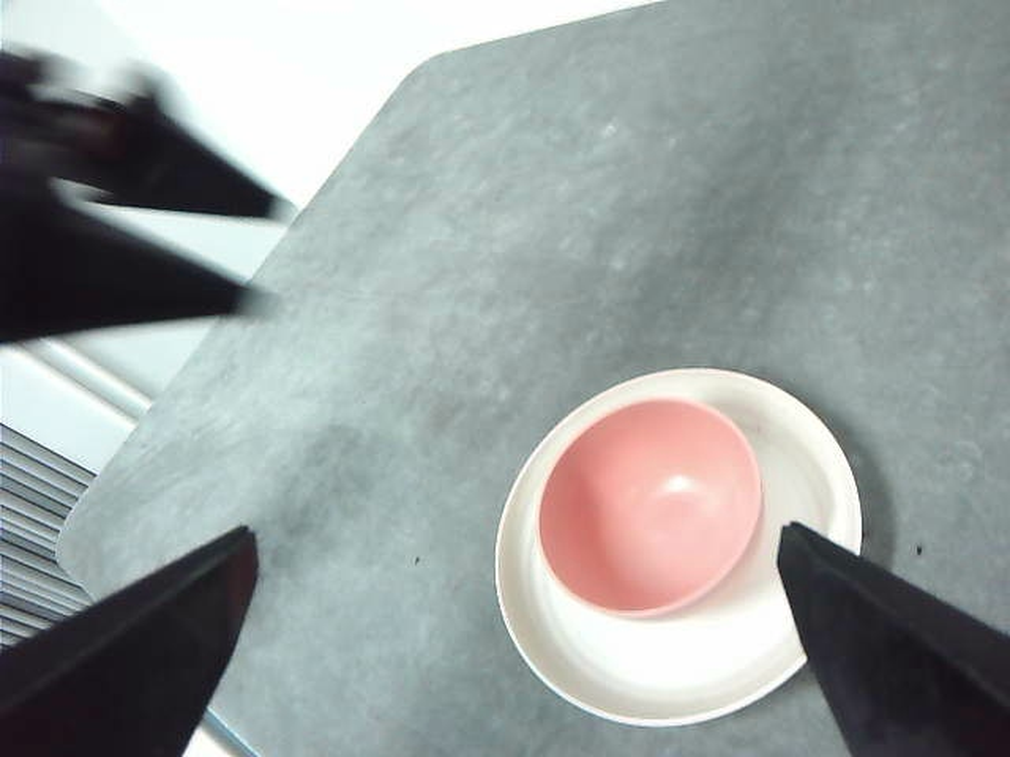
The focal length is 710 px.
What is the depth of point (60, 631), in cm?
8.6
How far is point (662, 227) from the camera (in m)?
0.556
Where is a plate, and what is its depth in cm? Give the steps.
Position in the image: (696, 663)
Endpoints: (591, 711), (753, 379)
Span in pixels = √((753 − 591)² + (711 − 379)²) = 369 px
Real span ≈ 19.8 cm
Distance = focal length × real span / span in pixels = 710 × 19.8 / 369 = 38.1 cm
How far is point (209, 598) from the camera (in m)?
0.106
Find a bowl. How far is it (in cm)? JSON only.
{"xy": [650, 505], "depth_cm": 41.4}
